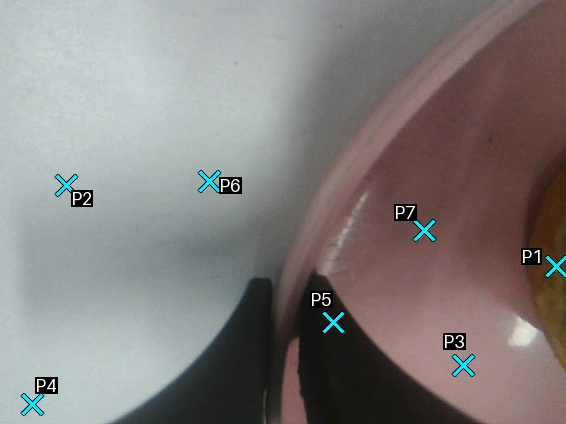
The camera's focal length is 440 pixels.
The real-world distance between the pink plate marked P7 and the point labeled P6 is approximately 0.056 meters.
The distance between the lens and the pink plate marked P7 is 0.114 meters.
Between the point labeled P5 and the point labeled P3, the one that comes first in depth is the point labeled P5.
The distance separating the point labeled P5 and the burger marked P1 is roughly 0.064 meters.
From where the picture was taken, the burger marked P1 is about 0.114 meters away.
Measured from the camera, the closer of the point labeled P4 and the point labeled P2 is the point labeled P2.
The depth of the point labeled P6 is 0.107 meters.
